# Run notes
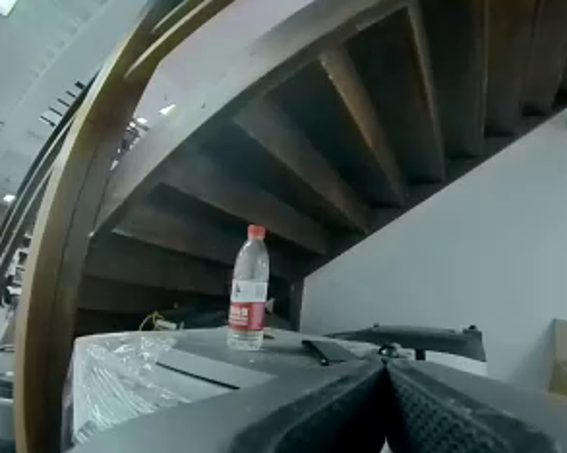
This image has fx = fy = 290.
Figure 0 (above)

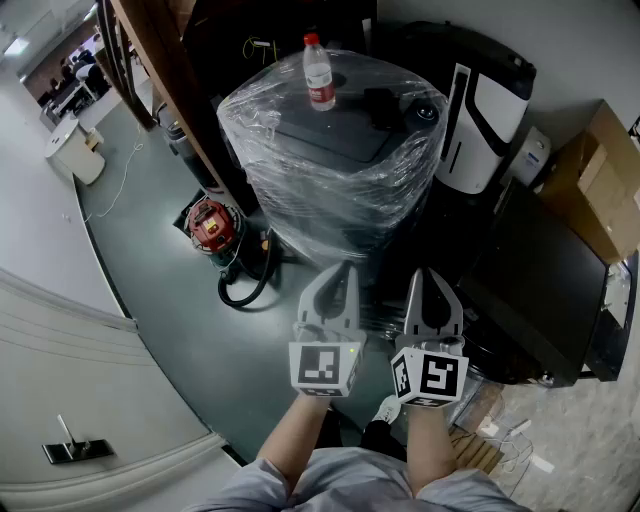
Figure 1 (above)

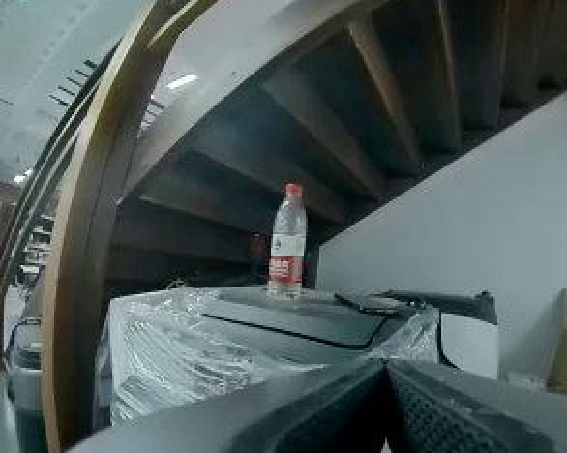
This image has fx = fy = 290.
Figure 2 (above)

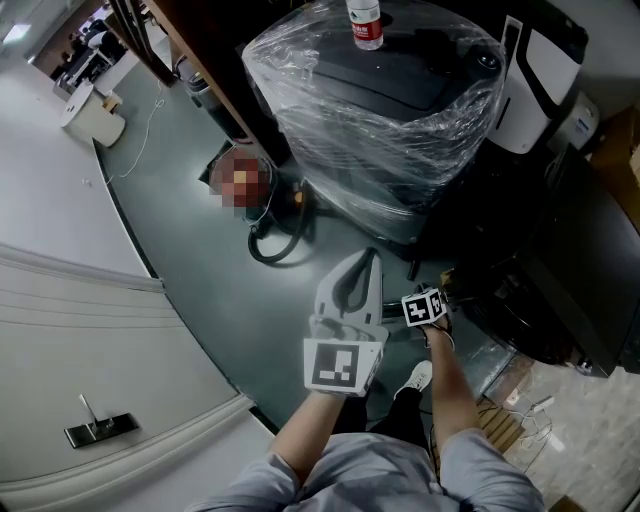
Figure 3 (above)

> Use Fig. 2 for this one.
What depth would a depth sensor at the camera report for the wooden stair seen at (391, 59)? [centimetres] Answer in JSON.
{"value_cm": 87.8}
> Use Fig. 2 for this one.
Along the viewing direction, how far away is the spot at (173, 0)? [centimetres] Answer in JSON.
{"value_cm": 96.0}
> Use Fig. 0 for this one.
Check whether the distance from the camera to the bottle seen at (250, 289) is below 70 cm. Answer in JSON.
{"value": true}
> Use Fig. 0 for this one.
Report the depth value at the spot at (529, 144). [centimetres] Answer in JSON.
{"value_cm": 123.7}
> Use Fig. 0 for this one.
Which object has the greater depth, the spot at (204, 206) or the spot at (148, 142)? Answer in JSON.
{"value": "spot at (204, 206)"}
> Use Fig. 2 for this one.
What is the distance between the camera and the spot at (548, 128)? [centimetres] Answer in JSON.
{"value_cm": 115.2}
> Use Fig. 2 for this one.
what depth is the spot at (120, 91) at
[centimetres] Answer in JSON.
{"value_cm": 89.3}
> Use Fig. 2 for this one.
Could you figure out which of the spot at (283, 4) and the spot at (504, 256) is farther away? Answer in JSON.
{"value": "spot at (504, 256)"}
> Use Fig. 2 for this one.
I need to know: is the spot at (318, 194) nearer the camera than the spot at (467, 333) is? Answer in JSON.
{"value": false}
